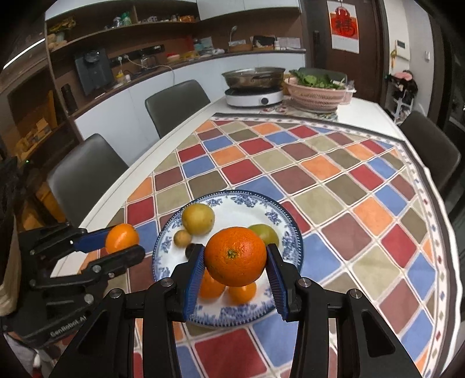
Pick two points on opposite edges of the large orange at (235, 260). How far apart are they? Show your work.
Actual size ~ 3.8 cm
Edge pixels: (235, 226), (235, 286)
Size in pixels = 286 - 226 = 60 px
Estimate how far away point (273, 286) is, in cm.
8.7
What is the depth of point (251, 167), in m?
0.375
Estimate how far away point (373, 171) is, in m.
0.314
